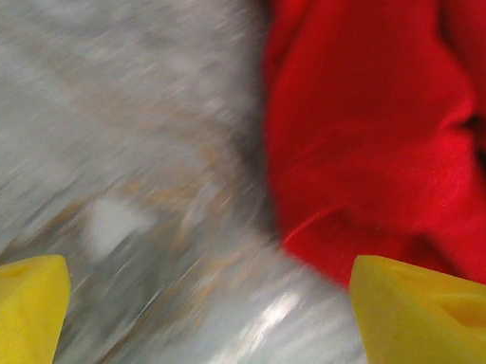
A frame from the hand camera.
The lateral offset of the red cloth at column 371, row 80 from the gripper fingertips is 5.3 centimeters to the right.
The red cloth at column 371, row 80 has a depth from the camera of 12.0 centimeters.
